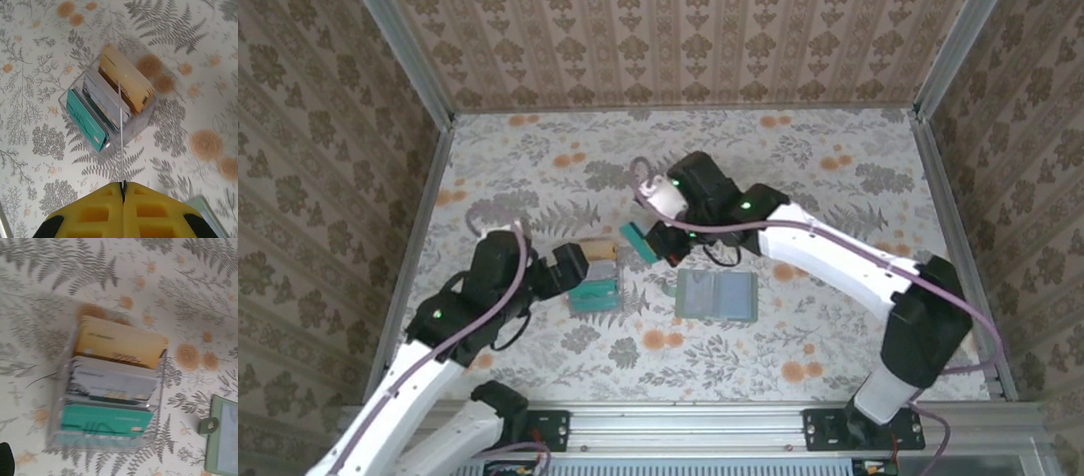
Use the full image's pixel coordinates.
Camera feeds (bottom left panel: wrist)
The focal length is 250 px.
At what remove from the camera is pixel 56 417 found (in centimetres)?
23.5

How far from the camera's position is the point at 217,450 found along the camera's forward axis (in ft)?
1.079

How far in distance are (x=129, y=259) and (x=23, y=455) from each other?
0.287 meters

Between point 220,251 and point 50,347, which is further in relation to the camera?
point 220,251

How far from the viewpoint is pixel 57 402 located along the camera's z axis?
0.809ft

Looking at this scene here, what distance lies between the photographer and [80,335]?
0.757 feet

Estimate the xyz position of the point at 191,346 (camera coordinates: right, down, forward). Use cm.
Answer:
(10.6, -1.5, 36.3)

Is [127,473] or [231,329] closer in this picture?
[127,473]

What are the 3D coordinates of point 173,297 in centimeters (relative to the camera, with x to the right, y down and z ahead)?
(8.3, -9.0, 37.6)

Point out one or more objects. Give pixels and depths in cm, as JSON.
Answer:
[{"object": "credit cards", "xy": [113, 391], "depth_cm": 25.2}]

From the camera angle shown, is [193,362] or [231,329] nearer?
[193,362]

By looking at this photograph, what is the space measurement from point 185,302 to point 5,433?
0.978 feet

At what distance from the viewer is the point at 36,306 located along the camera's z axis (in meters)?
0.293

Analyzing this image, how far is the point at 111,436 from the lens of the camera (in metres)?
0.244

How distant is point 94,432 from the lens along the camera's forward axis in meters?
0.250

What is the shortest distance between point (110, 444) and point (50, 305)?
17.5 centimetres

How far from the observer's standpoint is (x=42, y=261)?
1.017 feet

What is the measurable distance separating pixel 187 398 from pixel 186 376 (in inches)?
1.20
